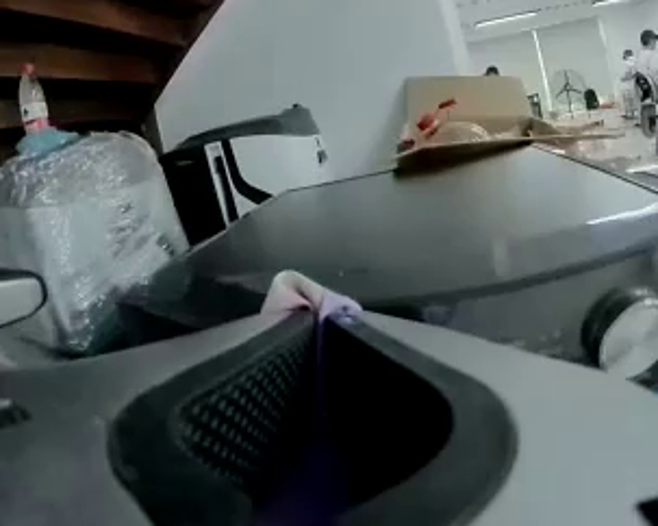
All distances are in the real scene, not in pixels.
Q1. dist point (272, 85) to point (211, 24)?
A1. 1.6 feet

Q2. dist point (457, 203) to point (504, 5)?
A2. 15.0 feet

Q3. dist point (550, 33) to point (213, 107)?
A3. 15.4 feet

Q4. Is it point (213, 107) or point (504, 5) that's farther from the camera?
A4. point (504, 5)

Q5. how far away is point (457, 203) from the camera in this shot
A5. 1.3 feet

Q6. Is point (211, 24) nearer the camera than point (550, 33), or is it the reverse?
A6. point (211, 24)

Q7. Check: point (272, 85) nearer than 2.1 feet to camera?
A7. nope

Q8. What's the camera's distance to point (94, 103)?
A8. 4.4 feet

